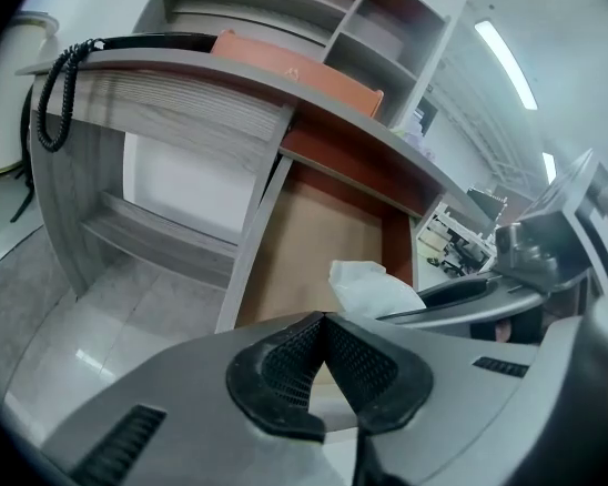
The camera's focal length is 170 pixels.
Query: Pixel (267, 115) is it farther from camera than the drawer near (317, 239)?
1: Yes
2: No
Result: 2
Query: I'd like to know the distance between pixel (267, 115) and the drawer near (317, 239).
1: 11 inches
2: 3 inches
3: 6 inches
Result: 3
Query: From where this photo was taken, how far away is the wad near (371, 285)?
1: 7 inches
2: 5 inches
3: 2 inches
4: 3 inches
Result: 2
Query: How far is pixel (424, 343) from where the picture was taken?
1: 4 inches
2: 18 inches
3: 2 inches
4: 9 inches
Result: 3
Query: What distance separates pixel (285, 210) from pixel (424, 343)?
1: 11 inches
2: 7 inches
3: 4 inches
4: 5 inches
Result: 2
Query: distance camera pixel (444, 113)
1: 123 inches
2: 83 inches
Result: 2
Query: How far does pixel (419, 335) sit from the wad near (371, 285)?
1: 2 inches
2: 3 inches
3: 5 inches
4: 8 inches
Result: 1
